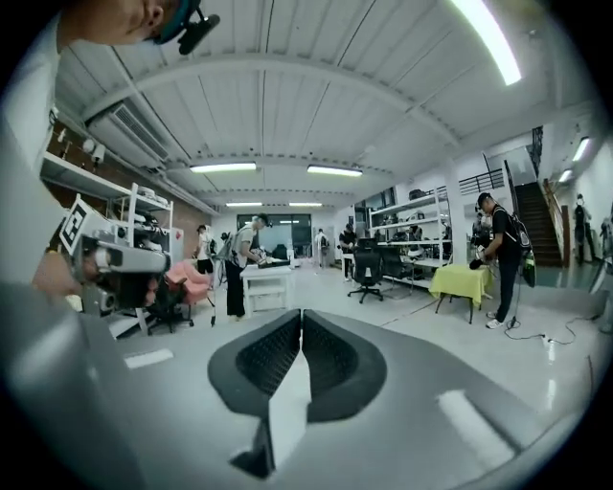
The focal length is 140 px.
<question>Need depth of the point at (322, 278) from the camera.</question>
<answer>The point at (322, 278) sits about 4.18 metres away.</answer>
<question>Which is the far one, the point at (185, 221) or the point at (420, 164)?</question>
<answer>My answer is the point at (185, 221).</answer>
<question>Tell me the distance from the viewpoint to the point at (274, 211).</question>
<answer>It's 5.28 metres away.</answer>
